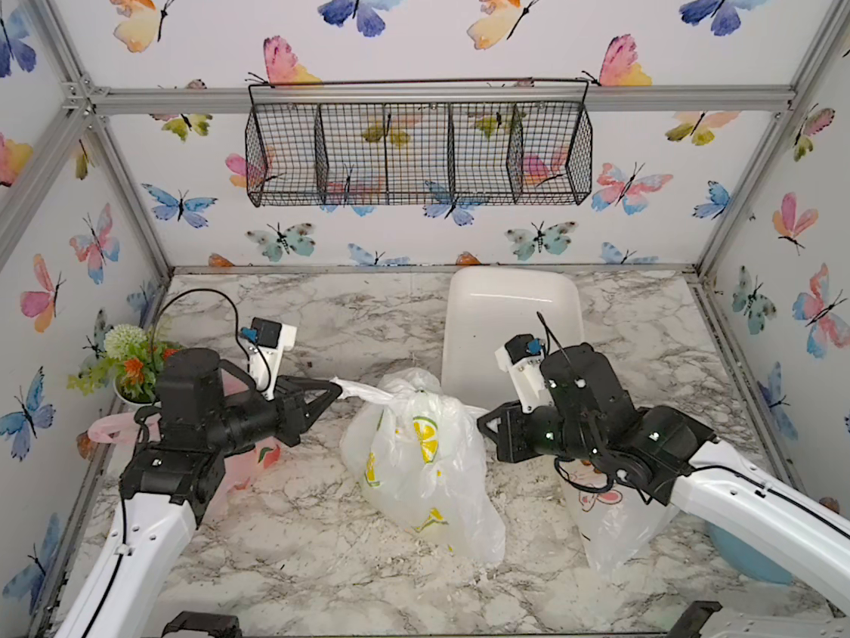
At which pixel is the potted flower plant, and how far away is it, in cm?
(131, 365), 83.8 cm
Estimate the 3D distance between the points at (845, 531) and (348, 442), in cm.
58.0
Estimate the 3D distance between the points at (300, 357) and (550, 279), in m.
0.51
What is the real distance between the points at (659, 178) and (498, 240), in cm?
33.5
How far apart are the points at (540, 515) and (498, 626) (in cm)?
17.6
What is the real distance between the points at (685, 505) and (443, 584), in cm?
43.0
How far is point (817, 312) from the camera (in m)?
0.94
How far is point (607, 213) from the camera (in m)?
1.16
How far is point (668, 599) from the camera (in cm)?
82.1
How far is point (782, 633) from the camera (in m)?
0.56
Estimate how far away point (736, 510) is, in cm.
48.7
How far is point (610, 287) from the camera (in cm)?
120.8
